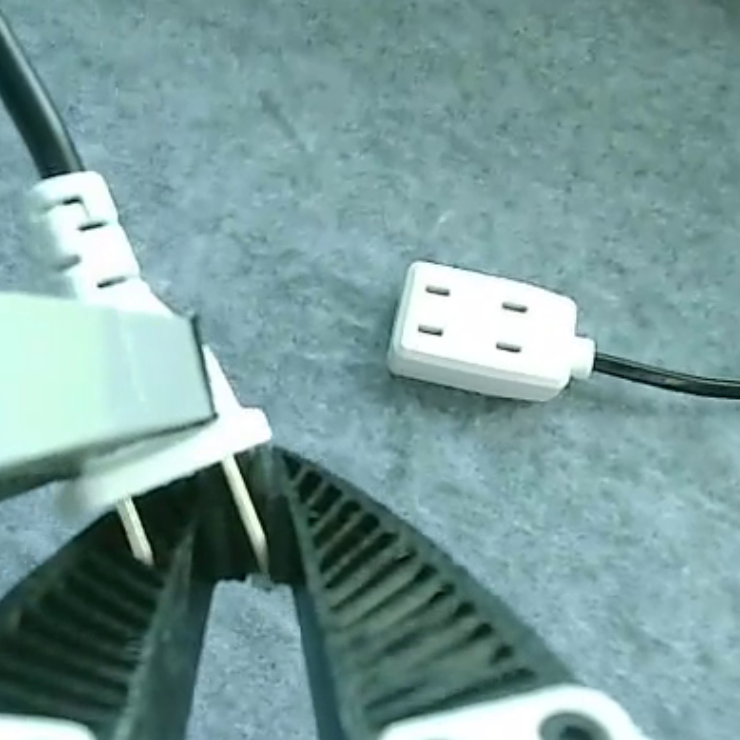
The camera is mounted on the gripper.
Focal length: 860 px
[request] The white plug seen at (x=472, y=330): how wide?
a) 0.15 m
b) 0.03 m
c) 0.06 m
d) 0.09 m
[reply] b
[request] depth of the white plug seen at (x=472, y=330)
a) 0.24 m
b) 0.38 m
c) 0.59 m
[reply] a
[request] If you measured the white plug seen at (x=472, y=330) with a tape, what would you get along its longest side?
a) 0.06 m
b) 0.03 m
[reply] a
